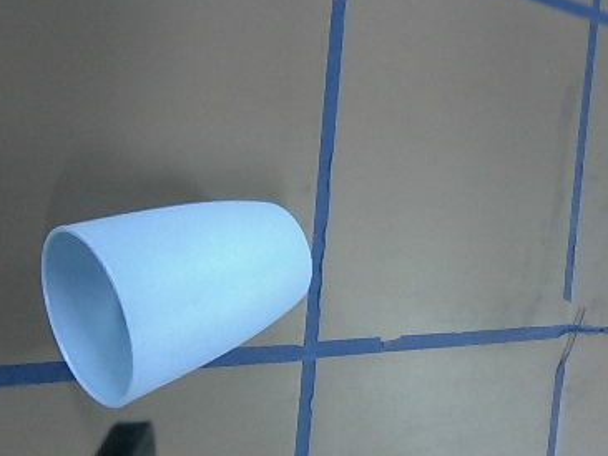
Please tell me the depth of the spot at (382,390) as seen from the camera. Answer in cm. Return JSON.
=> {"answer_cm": 47.6}
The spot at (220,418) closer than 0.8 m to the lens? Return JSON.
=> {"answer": true}
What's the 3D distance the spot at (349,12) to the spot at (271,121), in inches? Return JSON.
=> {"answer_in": 3.2}
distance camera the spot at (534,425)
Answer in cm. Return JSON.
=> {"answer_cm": 57.3}
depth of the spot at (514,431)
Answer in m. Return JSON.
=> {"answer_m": 0.560}
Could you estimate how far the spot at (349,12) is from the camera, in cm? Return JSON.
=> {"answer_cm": 43.3}
